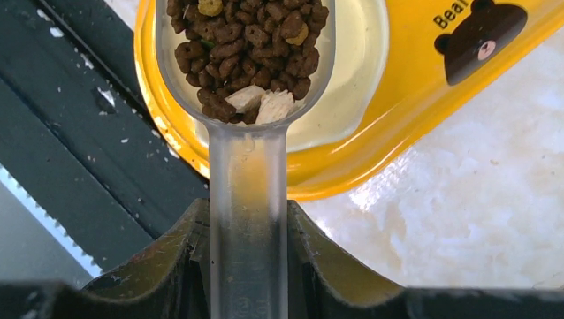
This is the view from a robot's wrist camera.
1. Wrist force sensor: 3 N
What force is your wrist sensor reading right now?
3 N
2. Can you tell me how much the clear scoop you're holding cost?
No, I can't tell its price from the photo.
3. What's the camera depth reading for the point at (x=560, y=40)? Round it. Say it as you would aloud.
ten inches
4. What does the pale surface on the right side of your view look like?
It is a glossy, off-white surface with a mottled, marble-like pattern.
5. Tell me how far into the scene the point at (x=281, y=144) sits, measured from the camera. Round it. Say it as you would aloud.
five inches
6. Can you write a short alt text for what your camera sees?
A clear scoop holding brown kibble and a few pale pieces is held over a yellow feeder with a cartoon bear on it.
